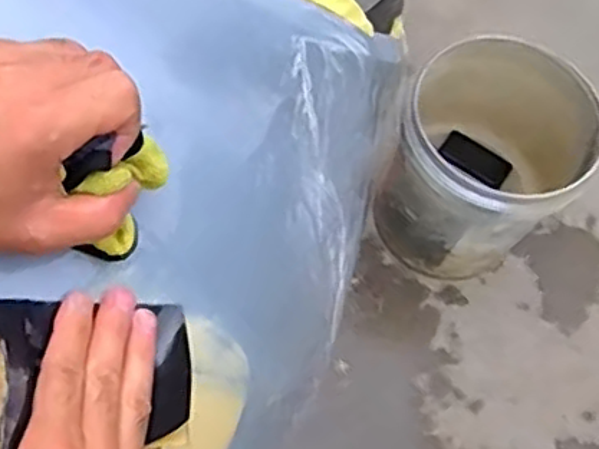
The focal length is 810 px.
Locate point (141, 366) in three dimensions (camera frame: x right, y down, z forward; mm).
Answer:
(-75, 67, 377)

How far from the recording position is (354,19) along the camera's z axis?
1.674ft

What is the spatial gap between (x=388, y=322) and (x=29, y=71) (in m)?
1.210

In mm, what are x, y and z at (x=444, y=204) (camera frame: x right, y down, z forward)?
(218, -31, 1255)

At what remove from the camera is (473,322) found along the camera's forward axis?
1.462 m

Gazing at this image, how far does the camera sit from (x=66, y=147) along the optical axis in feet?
1.030

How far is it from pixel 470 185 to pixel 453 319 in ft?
1.098

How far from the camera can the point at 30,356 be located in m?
0.354

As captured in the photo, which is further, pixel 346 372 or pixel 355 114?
pixel 346 372

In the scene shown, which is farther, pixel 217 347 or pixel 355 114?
pixel 355 114

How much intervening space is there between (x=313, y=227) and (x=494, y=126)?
1.029 metres

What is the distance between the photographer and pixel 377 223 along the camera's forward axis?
57.99 inches

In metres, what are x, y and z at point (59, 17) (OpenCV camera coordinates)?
(-0.122, -0.105, 0.400)

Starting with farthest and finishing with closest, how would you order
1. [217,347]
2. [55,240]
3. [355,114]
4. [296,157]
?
[355,114], [296,157], [217,347], [55,240]

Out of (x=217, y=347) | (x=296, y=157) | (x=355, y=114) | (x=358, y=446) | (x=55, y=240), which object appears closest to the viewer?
(x=55, y=240)

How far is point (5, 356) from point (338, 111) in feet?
0.935

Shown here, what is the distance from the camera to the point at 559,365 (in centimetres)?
149.8

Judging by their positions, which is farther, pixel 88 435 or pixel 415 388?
pixel 415 388

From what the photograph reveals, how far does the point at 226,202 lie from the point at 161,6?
0.414ft

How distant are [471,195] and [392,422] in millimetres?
410

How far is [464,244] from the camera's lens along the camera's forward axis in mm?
1366

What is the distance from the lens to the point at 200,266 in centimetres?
52.3

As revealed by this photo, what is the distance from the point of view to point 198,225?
1.611 ft
